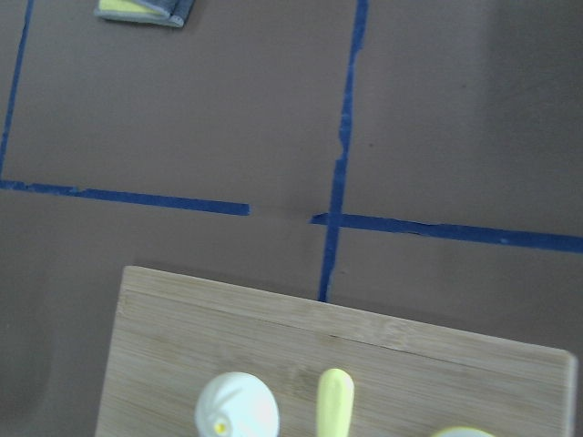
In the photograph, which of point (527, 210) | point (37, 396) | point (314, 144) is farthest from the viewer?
point (37, 396)

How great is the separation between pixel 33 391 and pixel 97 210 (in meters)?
0.184

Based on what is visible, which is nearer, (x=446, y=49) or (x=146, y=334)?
(x=446, y=49)

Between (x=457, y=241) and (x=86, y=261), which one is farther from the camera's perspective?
(x=86, y=261)

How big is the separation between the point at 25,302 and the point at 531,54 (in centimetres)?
49.2

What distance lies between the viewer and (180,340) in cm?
33.1

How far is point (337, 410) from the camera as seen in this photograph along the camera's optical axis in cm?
26.9

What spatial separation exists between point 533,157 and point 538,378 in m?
0.135

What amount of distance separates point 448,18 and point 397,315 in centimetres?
21.4

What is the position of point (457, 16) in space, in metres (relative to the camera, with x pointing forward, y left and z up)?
(0.300, -0.118, 0.143)

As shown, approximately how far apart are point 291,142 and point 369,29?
10.5cm

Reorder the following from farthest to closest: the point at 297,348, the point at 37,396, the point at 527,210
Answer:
1. the point at 37,396
2. the point at 297,348
3. the point at 527,210

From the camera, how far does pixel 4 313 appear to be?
0.434m

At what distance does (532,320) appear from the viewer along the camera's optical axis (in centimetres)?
25.7

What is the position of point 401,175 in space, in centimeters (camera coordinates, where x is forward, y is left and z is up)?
(29.9, -7.7, 3.0)

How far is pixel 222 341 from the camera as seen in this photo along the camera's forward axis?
1.042 feet

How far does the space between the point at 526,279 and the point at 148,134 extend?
331 millimetres

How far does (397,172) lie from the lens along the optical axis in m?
0.300

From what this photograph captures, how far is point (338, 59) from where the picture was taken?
330 mm

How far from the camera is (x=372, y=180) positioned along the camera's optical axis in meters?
0.307

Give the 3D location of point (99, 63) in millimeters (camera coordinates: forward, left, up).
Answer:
(432, 198, 158)

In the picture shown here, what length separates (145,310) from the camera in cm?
34.8

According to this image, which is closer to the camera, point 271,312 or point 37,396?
point 271,312
